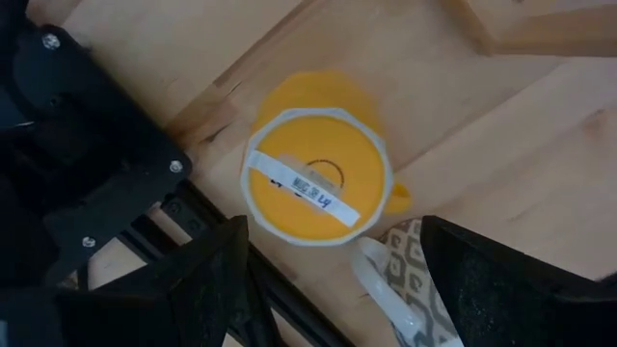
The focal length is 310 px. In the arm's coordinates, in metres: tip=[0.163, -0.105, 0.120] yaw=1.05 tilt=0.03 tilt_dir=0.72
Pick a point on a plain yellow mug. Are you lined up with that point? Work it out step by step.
Plain yellow mug: at (313, 173)
Going straight down, the gripper lands at: (330, 188)
Gap right in the image ≈ -0.008 m
Gap up in the image ≈ 0.007 m
Image right, in the arm's axes = (cos(yaw), sin(yaw)) = (cos(1.05), sin(1.05)) = (0.498, 0.867)
Image up, in the arm's axes = (-sin(yaw), cos(yaw)) = (-0.867, 0.498)
Move = gap right × image right + gap up × image up = -0.008 × (0.498, 0.867) + 0.007 × (-0.867, 0.498) = (-0.010, -0.003) m
New position = tip + move = (0.163, -0.105) + (-0.010, -0.003) = (0.153, -0.108) m
Distance to move = √((-0.010)² + (-0.003)²) = 0.010 m
Lined up (within 0.02 m)? 0.010 < 0.02, so yes
